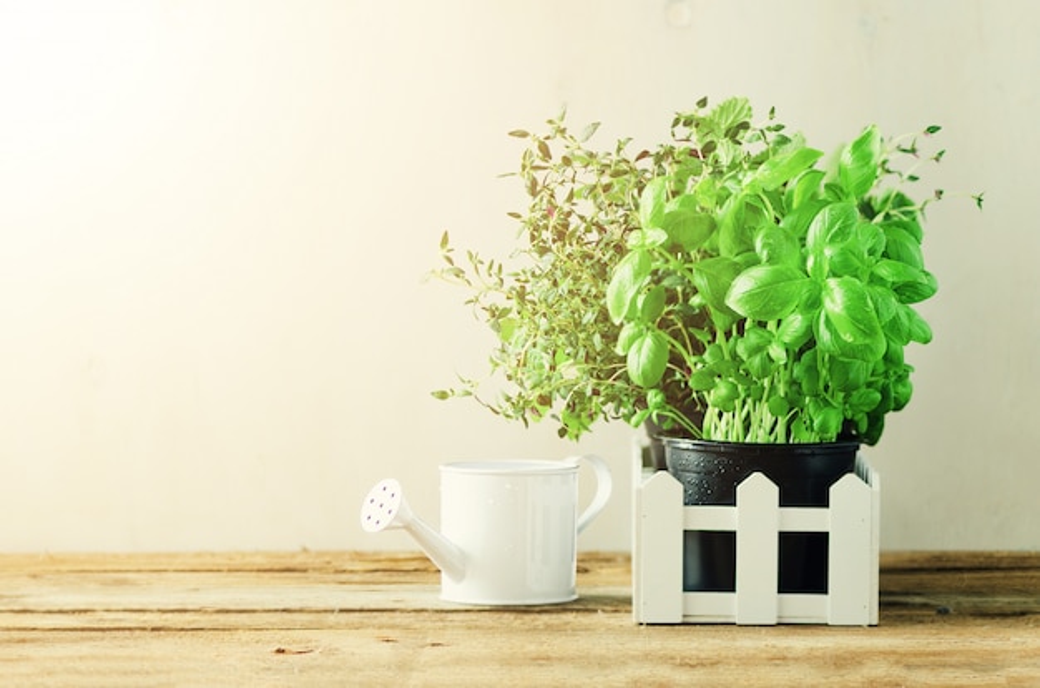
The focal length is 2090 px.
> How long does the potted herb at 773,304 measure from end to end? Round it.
0.3 m.
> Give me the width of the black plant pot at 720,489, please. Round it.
0.1 m.
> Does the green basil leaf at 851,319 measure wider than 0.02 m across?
Yes.
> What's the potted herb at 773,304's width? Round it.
0.2 m.
